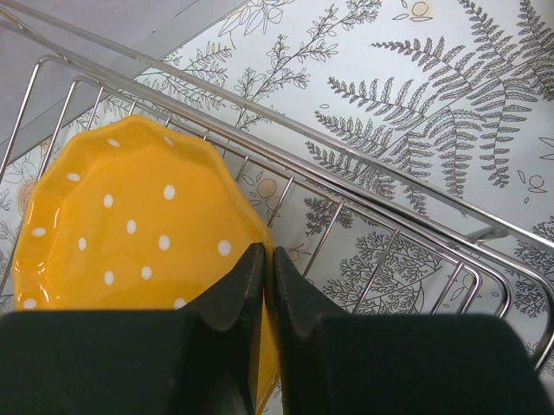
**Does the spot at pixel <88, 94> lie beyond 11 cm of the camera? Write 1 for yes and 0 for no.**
1

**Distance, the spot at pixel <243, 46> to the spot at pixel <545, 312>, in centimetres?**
approximately 21.7 cm

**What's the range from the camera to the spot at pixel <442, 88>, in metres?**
approximately 0.173 m

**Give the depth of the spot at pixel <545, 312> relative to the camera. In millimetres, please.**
approximately 164 mm

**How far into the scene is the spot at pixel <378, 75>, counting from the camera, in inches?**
approximately 7.2 in

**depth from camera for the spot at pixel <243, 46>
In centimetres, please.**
approximately 20.5 cm

